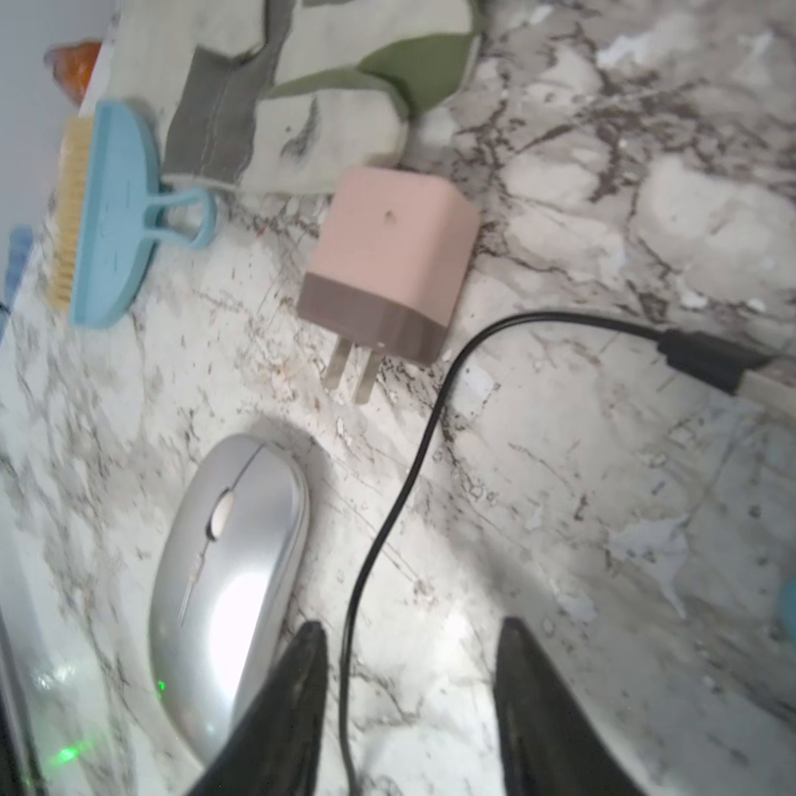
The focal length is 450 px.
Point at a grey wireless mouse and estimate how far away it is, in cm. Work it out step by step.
Position in the image: (235, 542)
Edges: (181, 733), (263, 442)
Apparent size = sqrt((263 - 181)**2 + (733 - 442)**2) = 302 px
True size ~ 10.5 cm
Distance from the camera = focal length * true size / apparent size = 450 * 10.5 / 302 = 15.6 cm
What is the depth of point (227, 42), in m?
0.199
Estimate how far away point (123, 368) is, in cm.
24.0
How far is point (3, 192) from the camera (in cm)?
35.7
